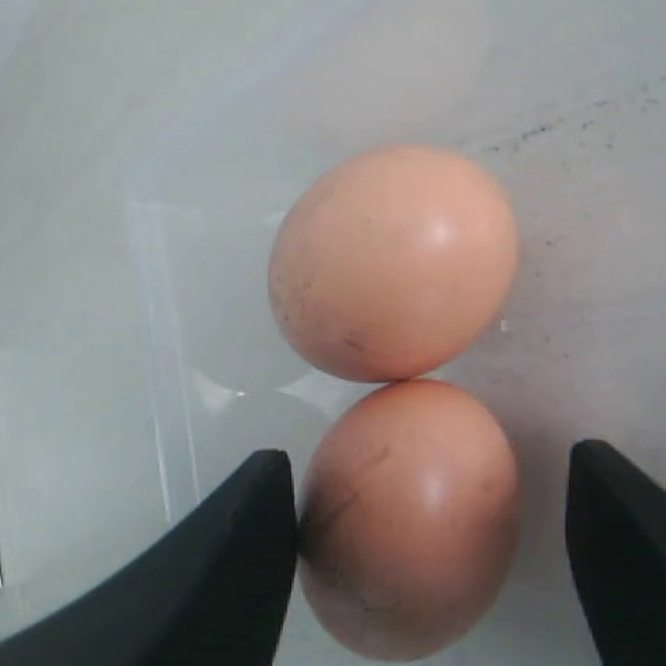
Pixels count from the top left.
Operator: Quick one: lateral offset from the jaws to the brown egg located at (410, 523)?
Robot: Left: 3 mm.
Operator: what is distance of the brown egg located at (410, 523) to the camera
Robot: About 106 mm.
